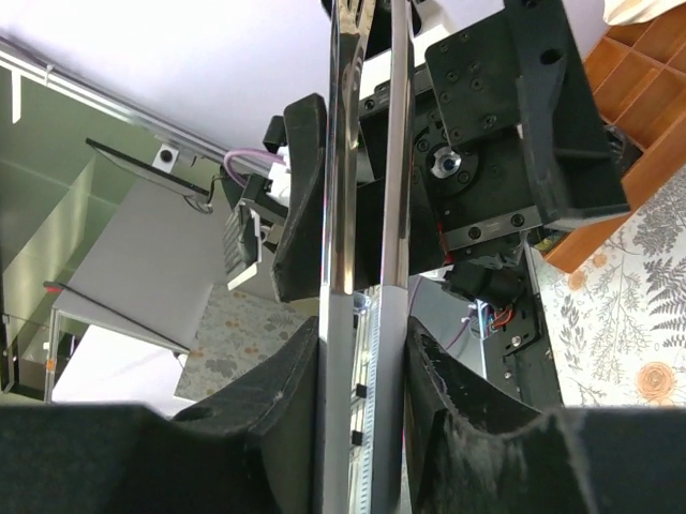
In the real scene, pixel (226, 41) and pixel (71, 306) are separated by 1900 millimeters, point to point.
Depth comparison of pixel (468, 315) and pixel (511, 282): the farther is pixel (468, 315).
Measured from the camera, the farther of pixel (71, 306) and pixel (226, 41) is pixel (71, 306).
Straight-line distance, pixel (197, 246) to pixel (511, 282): 2253 millimeters.
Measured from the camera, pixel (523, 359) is 623 millimeters away.
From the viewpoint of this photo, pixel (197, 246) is 2653 millimeters away.
